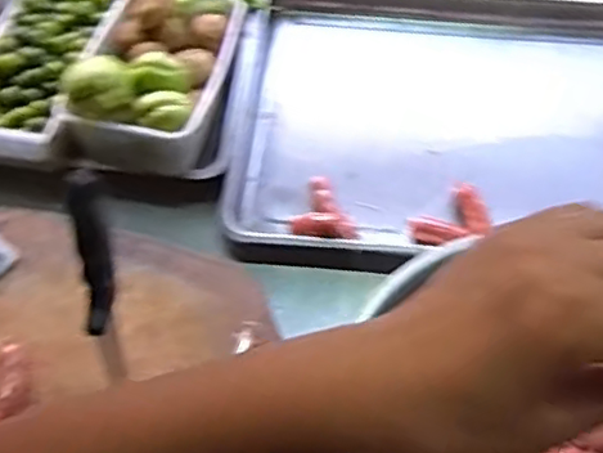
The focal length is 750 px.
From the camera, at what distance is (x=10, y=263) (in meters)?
0.780

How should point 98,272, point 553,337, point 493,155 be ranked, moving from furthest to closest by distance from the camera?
1. point 493,155
2. point 98,272
3. point 553,337

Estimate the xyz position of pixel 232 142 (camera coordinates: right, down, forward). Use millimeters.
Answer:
(-80, -100, 897)

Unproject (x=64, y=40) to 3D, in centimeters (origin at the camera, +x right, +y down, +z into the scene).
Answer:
(-27.7, -22.0, 90.7)

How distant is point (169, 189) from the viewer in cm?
89.2

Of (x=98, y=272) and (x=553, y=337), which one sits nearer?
(x=553, y=337)

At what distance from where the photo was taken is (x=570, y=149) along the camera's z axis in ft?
2.991

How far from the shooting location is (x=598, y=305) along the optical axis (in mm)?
230

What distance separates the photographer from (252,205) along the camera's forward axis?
89.2 centimetres

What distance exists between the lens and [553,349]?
23.5 cm

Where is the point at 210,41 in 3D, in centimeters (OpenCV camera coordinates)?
(-11.0, -22.6, 92.9)

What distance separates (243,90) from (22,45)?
0.849ft

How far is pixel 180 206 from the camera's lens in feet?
2.987

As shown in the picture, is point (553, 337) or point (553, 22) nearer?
point (553, 337)

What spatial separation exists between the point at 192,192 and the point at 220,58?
0.159m

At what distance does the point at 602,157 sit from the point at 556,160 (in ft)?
0.184

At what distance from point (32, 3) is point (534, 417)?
0.851 m

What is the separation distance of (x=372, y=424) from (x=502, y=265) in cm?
7.3

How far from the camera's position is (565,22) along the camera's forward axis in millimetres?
980

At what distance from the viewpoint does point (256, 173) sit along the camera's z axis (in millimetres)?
916

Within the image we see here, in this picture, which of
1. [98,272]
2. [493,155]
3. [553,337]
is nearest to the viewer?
[553,337]

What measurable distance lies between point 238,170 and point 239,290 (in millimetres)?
161
